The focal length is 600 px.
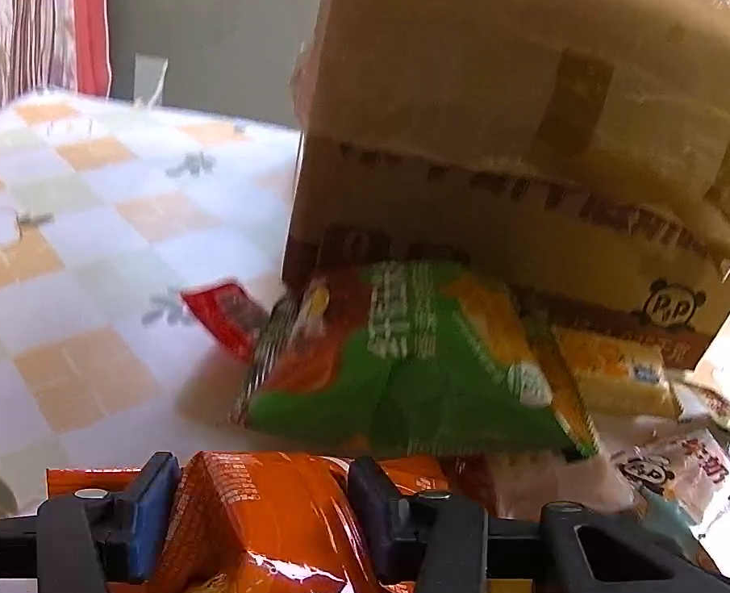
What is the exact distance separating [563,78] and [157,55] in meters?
1.32

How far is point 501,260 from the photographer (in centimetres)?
32.3

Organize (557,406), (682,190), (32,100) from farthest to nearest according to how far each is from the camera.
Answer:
1. (32,100)
2. (682,190)
3. (557,406)

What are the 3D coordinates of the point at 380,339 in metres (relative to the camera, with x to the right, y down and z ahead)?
(0.006, 0.016, 0.230)

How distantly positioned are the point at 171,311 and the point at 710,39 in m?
0.31

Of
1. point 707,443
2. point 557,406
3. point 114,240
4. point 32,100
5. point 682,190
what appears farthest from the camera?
point 32,100

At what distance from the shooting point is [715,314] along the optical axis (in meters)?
0.35

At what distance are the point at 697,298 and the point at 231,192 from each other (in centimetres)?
32.2

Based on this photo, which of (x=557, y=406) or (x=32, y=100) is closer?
(x=557, y=406)

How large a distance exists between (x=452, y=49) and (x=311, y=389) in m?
0.16

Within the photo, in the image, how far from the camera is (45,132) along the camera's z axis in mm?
444

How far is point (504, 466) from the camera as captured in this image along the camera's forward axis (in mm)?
222

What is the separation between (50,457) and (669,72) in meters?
0.33

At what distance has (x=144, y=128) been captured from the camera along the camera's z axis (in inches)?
18.95

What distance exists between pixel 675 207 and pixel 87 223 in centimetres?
34.9

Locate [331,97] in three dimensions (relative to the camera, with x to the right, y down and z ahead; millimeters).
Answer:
(-13, -92, 270)

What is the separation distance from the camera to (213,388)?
272 millimetres

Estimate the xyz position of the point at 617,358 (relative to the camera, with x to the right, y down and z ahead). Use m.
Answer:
(0.144, 0.033, 0.321)

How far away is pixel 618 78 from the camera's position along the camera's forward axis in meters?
0.26

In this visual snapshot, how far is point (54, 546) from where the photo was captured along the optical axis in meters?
0.07

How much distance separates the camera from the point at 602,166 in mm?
286

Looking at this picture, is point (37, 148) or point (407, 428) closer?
point (407, 428)

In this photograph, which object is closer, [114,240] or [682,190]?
[682,190]
